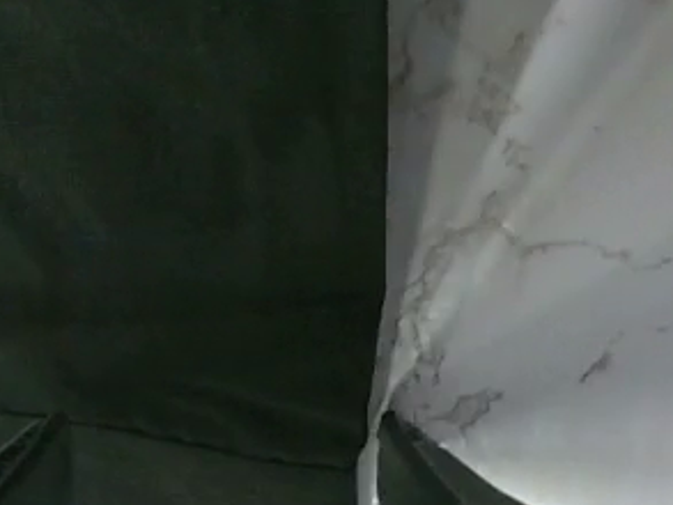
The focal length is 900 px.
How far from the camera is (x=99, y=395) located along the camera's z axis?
0.165 m

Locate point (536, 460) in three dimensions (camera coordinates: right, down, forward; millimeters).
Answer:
(31, 33, 143)

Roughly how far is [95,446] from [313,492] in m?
0.047

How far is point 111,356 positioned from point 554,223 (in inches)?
3.22

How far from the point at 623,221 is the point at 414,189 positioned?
1.05 inches

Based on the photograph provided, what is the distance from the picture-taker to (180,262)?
0.463ft

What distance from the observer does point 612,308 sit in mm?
123

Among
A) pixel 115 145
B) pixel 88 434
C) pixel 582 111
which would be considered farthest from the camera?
pixel 88 434

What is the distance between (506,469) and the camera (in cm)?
14.7

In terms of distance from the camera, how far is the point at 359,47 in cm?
11.3

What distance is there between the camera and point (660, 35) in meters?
0.103

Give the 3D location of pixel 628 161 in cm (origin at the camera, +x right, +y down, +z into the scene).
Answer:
(3.4, -1.0, 11.2)

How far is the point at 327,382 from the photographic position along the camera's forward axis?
143mm

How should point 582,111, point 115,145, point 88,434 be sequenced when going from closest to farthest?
1. point 582,111
2. point 115,145
3. point 88,434

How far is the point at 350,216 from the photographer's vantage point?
0.126 m

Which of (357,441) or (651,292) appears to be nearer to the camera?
(651,292)

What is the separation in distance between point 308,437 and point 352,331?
0.024 meters

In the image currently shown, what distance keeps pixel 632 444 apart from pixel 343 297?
0.047 m

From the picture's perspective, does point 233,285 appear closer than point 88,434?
Yes

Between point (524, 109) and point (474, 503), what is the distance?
4.8cm

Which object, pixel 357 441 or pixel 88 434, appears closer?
pixel 357 441

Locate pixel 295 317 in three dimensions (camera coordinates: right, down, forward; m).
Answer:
(-0.007, 0.010, 0.139)

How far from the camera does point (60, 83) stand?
0.131m
